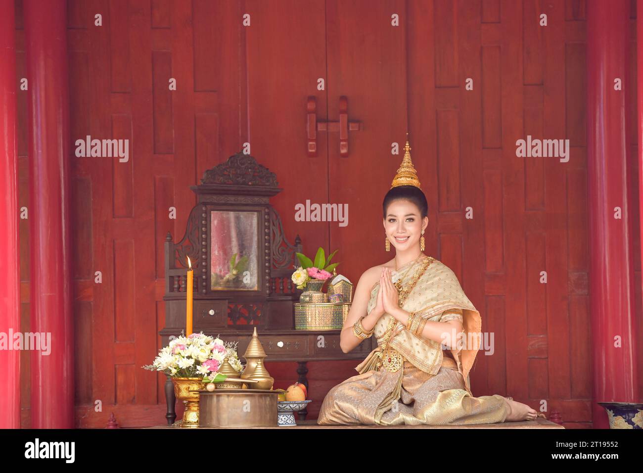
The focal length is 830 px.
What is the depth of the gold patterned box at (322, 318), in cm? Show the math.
Opposite edges: (294, 315), (347, 314)
True span: about 32.5 cm
Span in pixels = sqrt((347 - 294)^2 + (315 - 314)^2) = 53 px
Depth = focal length * true span / span in pixels = 830 * 32.5 / 53 = 509.0 cm
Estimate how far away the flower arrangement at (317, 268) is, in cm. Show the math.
Opposite edges: (292, 274), (336, 274)
True span: about 27.6 cm
Span in pixels = 336 - 292 = 44 px
Depth = focal length * true span / span in pixels = 830 * 27.6 / 44 = 520.6 cm
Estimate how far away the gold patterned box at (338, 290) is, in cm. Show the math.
Opposite edges: (340, 274), (340, 302)
True span: about 17.6 cm
Span in pixels = 302 - 274 = 28 px
Depth = focal length * true span / span in pixels = 830 * 17.6 / 28 = 521.7 cm
